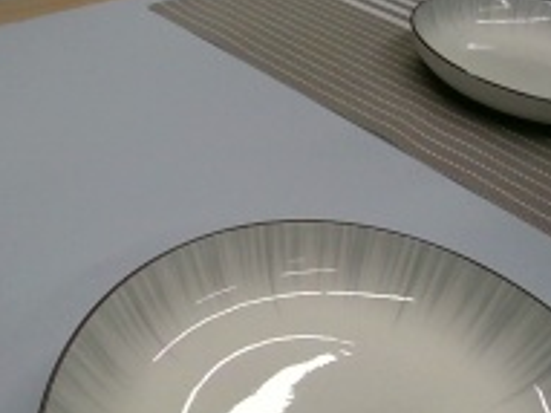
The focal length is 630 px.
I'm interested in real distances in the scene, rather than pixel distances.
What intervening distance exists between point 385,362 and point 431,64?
24.9 cm

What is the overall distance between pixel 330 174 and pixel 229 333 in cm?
14.3

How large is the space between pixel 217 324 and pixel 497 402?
0.10 m

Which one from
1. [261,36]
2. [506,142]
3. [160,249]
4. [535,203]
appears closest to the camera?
[160,249]

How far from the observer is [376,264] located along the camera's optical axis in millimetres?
246

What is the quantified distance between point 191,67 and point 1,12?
0.569ft

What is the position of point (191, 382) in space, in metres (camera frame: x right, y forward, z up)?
(-0.029, 0.210, -0.060)

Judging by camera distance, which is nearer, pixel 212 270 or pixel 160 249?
pixel 212 270

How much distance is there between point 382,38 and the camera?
0.49 m

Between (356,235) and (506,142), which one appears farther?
(506,142)

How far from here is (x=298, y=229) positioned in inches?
9.53

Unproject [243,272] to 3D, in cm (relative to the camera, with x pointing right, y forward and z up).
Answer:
(-1.2, 23.4, -2.5)

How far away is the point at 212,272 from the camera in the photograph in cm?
22.7

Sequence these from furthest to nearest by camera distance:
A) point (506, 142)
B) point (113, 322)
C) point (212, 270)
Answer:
point (506, 142)
point (212, 270)
point (113, 322)

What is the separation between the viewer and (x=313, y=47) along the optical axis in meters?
0.47

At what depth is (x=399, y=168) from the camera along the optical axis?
1.179 feet

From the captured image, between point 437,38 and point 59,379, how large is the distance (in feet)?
1.35

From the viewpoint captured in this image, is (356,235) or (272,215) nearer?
(356,235)

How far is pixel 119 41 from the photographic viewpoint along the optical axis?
1.449 ft

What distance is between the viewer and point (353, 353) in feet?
0.77

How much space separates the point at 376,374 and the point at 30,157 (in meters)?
0.21

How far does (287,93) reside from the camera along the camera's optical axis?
1.348 feet

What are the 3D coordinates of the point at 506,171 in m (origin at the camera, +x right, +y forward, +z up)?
(0.130, 0.371, 0.019)
